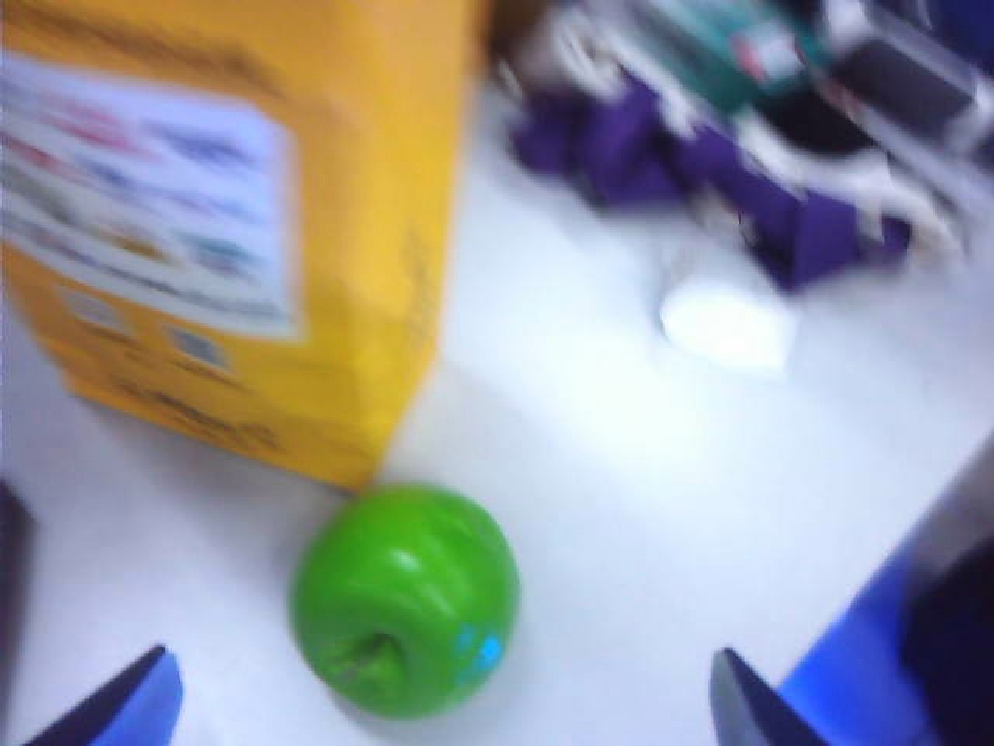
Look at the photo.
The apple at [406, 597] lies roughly 13.7 cm from the fingertips.
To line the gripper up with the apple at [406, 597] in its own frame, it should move 2.5 cm to the left and 9.3 cm down.
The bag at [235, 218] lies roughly 14.3 cm from the fingertips.
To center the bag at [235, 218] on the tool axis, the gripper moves 6.7 cm to the left and 2.3 cm up.
